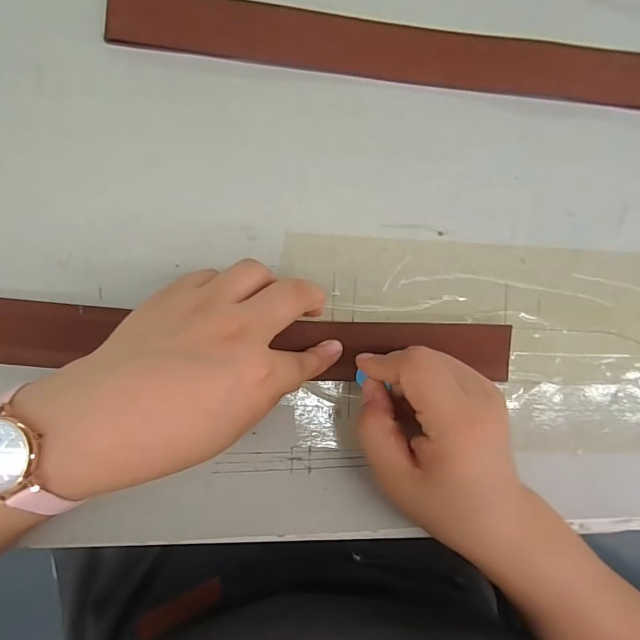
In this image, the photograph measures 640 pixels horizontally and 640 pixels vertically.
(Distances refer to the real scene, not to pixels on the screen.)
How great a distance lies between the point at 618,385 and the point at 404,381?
0.601 ft

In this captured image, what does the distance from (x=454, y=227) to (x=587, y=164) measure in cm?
10.3

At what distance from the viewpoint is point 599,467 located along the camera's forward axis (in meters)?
0.291

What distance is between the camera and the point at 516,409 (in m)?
0.285

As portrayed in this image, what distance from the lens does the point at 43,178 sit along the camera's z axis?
246mm

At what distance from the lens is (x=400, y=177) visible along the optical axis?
0.926ft

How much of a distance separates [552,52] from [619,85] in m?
0.054

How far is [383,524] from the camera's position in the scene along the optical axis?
258 mm

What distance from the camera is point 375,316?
0.272 meters

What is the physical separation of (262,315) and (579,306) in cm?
22.1

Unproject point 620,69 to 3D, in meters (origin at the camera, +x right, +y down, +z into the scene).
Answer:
(0.201, -0.167, 0.322)

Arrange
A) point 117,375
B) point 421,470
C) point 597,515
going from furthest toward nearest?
point 597,515
point 421,470
point 117,375

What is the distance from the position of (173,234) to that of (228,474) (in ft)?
0.477

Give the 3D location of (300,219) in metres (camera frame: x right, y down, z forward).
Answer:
(-0.012, -0.060, 0.267)

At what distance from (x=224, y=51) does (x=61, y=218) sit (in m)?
0.140

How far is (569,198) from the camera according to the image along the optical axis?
0.305 m

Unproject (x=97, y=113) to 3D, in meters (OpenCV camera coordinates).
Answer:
(-0.132, -0.121, 0.257)

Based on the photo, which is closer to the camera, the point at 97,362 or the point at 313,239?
the point at 97,362

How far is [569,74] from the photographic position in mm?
313

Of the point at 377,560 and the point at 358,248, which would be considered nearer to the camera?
the point at 358,248

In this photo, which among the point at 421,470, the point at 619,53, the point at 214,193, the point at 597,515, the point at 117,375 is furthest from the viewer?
the point at 619,53

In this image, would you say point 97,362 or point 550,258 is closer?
point 97,362

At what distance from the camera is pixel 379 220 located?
27.6cm
